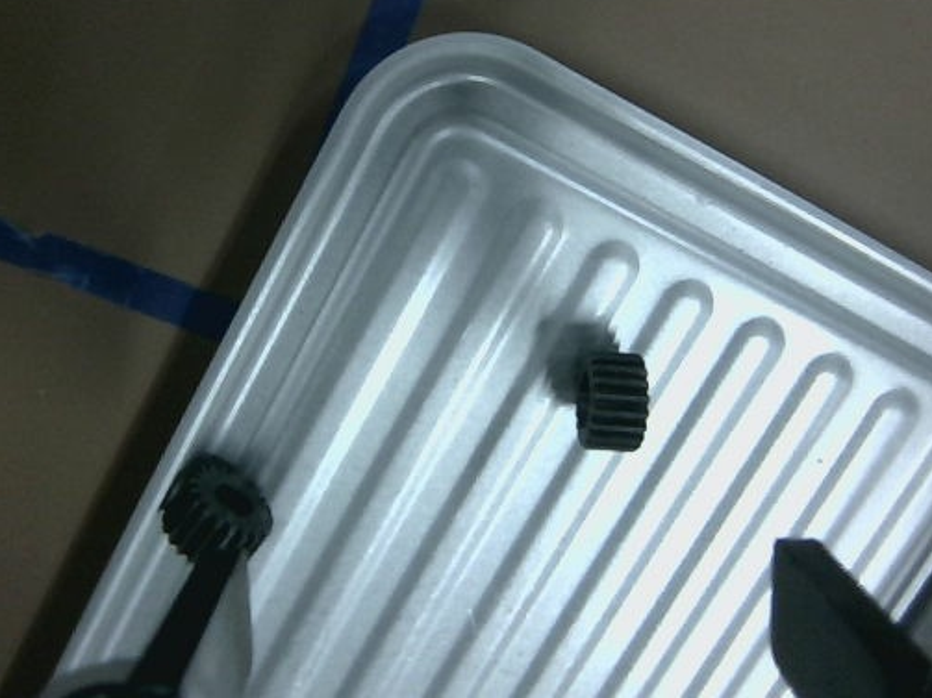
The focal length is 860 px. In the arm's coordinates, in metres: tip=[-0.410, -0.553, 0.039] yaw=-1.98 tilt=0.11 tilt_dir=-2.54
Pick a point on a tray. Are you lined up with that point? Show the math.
Tray: at (497, 217)
Spot straight below the gripper: (477, 479)
Error right in the picture ≈ 0.005 m
Error up in the picture ≈ 0.062 m
Picture right, in the arm's axes = (cos(yaw), sin(yaw)) = (cos(-1.98), sin(-1.98)) = (-0.398, -0.917)
Picture up, in the arm's axes = (-sin(yaw), cos(yaw)) = (0.917, -0.398)
Move = error right × picture right + error up × picture up = 0.005 × (-0.398, -0.917) + 0.062 × (0.917, -0.398) = (0.055, -0.029) m
Goal = tip + move = (-0.410, -0.553) + (0.055, -0.029) = (-0.355, -0.582) m
Distance to move = √(0.055² + (-0.029)²) = 0.062 m
Lined up (within 0.02 m)? 0.062 ≥ 0.02, so no
